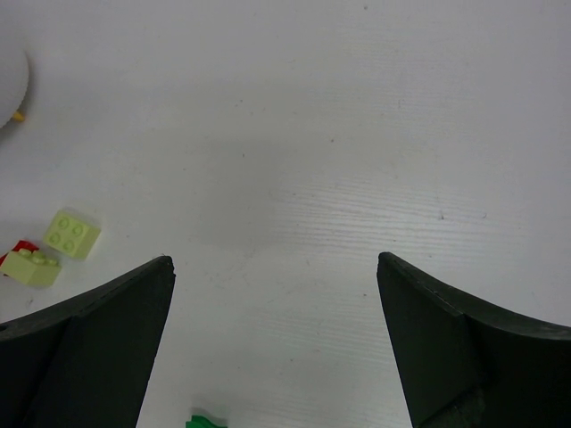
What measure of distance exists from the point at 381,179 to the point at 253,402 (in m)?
0.23

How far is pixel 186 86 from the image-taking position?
36.6 centimetres

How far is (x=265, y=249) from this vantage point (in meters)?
0.32

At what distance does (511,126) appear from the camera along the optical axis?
1.079ft

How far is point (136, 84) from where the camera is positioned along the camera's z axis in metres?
0.37

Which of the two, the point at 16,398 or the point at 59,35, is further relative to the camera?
the point at 59,35

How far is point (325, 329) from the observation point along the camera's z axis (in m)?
0.31

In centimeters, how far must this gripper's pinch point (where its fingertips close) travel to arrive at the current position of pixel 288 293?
17.3

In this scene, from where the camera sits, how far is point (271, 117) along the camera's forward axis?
351mm

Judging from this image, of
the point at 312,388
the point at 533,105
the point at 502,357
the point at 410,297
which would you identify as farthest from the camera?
the point at 533,105

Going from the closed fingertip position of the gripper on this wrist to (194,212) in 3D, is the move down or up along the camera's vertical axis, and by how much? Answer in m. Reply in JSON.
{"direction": "up", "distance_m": 0.023}

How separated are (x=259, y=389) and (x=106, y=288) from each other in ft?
0.77

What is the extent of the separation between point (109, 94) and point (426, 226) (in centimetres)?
34.8

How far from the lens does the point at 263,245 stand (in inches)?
12.80

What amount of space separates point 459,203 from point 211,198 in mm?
230

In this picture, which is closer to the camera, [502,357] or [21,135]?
[502,357]

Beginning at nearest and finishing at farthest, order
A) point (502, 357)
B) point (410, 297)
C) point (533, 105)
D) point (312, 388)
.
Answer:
point (502, 357)
point (410, 297)
point (312, 388)
point (533, 105)

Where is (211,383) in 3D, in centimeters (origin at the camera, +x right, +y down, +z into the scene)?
(-6.6, 14.6, 30.5)

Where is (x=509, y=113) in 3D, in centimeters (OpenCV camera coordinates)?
(21.1, -9.8, 33.1)

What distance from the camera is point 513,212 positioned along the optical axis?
1.025 feet

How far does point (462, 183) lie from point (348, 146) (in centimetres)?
11.0

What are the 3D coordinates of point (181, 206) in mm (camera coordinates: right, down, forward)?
(-102, -10, 340)

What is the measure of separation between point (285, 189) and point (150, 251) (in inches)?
5.57

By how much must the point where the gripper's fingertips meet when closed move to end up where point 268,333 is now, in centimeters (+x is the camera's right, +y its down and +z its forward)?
(-1.1, 8.4, 16.0)

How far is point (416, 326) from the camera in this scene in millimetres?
105

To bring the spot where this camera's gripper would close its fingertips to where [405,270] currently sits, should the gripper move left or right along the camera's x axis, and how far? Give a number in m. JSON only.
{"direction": "right", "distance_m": 0.045}

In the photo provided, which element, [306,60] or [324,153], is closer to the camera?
[324,153]
